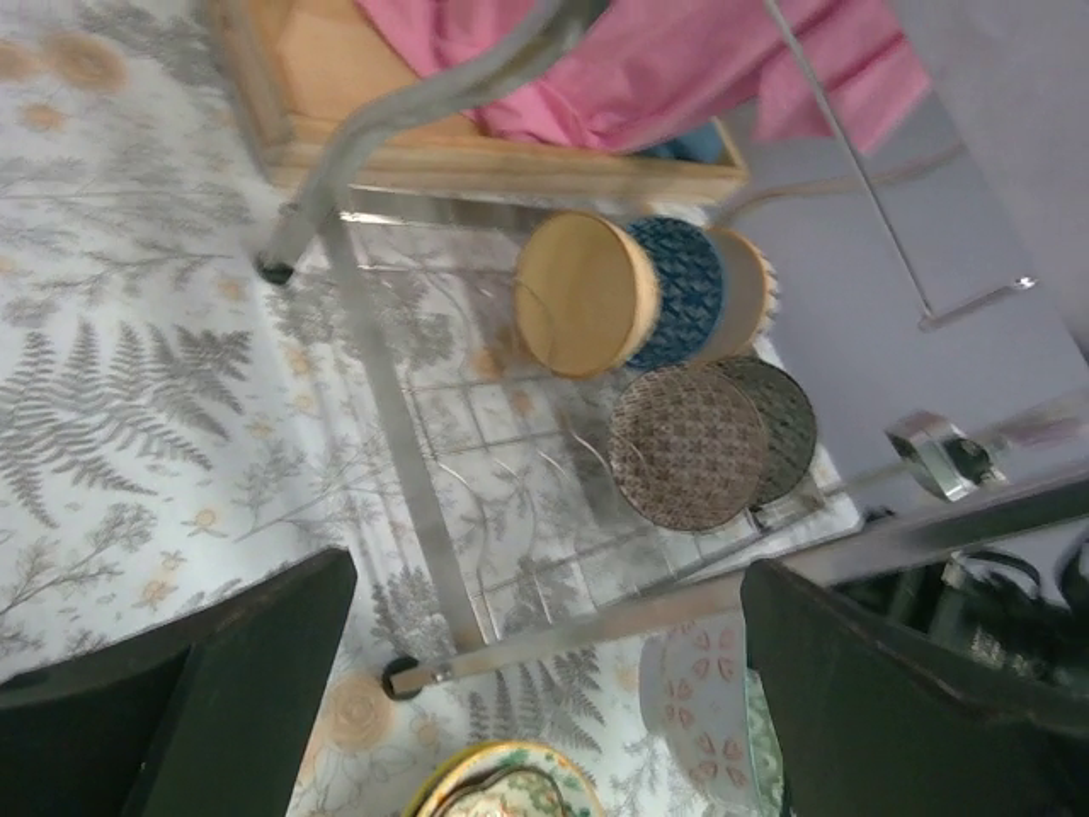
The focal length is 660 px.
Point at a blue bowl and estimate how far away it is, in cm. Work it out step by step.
Location: (686, 259)
Endpoints: (677, 220), (677, 363)
Apparent span = 363 - 220 = 143 px
Actual span: about 10.9 cm
Depth = focal length * actual span / apparent span = 660 * 10.9 / 143 = 50.3 cm
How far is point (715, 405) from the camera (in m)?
0.454
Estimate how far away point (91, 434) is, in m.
0.316
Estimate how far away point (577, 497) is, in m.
0.495
